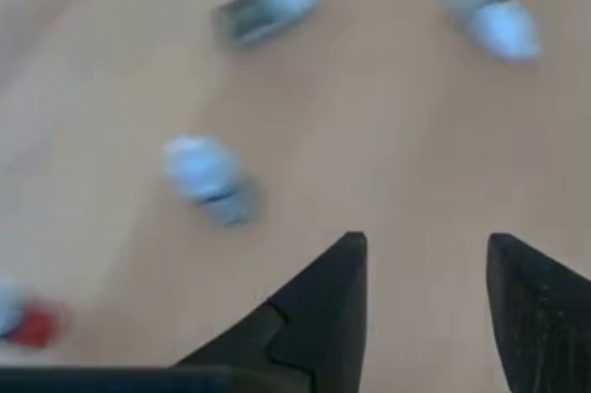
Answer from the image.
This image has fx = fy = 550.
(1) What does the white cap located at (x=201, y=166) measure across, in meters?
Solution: 0.020 m or so.
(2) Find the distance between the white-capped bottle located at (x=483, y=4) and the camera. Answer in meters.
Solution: Depth: 0.228 m.
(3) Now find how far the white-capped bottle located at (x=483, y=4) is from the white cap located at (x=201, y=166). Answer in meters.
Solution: My estimate is 0.133 m.
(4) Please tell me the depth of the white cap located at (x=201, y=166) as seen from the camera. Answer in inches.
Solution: 7.0 in, roughly.
